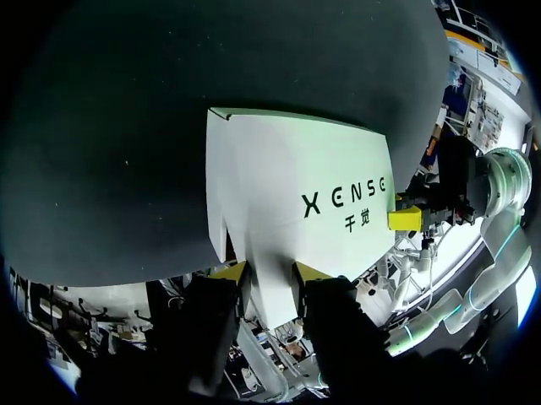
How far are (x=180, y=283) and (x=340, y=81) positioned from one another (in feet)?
3.894

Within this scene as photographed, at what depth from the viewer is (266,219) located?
9.8 centimetres

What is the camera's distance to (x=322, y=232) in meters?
0.119

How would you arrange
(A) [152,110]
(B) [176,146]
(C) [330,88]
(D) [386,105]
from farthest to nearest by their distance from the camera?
(D) [386,105], (C) [330,88], (B) [176,146], (A) [152,110]

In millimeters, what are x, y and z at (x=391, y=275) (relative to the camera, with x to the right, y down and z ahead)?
(1466, 950, 1670)

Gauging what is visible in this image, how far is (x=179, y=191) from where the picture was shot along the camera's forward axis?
0.146 meters

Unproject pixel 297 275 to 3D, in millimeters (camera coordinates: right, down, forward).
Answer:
(15, 43, 92)

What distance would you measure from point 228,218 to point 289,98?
11.4 cm

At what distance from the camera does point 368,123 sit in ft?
0.685

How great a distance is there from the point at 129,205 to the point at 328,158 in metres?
0.173

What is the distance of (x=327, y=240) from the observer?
12.2cm

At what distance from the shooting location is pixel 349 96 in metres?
0.166

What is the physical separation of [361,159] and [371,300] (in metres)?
5.536

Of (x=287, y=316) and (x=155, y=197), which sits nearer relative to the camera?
(x=287, y=316)

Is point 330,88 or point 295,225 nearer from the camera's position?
point 295,225

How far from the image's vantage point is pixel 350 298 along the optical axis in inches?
2.46

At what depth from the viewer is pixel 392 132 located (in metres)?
0.253
